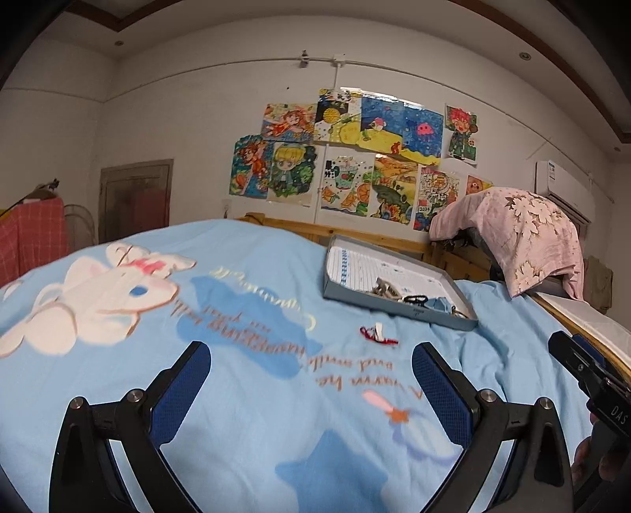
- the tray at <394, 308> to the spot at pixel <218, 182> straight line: 1299 millimetres
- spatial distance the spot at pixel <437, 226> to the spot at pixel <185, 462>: 1287 millimetres
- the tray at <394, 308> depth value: 420 millimetres
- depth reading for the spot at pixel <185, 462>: 110 millimetres
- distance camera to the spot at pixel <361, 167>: 1206 millimetres
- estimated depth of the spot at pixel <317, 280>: 465 millimetres
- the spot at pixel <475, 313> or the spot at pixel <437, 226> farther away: the spot at pixel <437, 226>
